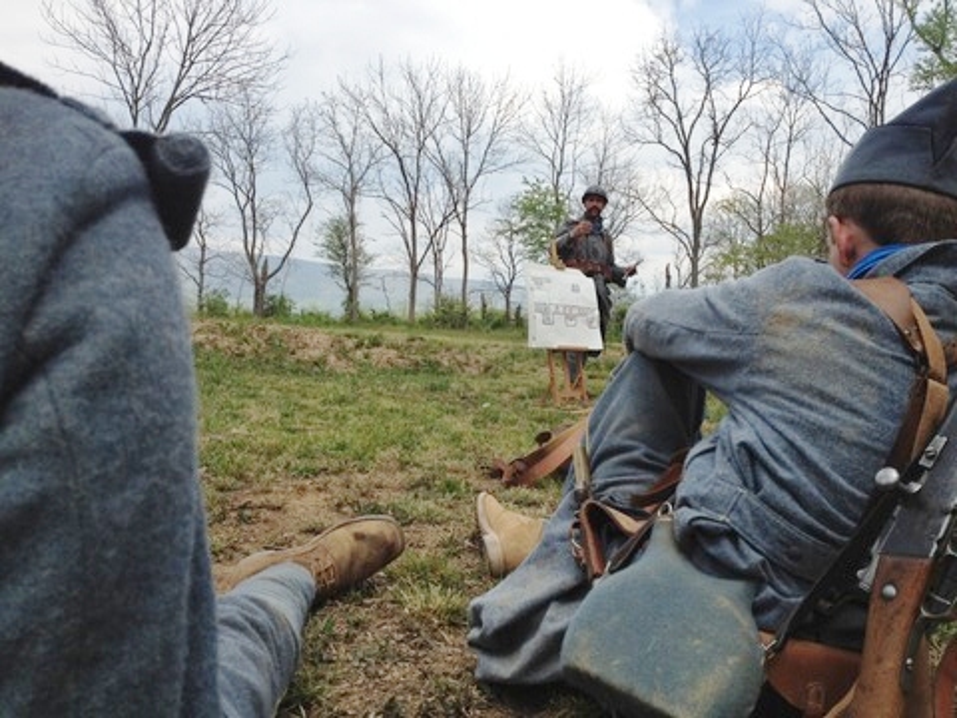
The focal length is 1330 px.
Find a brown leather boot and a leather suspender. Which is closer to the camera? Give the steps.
Brown leather boot: pixel (333, 555), depth ~ 199.8 cm
Leather suspender: pixel (904, 445), depth ~ 167.8 cm
Compare the depths: 167.8 < 199.8
Closer to the camera: leather suspender
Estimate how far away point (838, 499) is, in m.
1.71
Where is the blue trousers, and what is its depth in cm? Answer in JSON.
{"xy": [553, 569], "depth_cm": 186.3}
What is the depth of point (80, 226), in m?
1.39
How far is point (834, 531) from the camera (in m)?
1.71
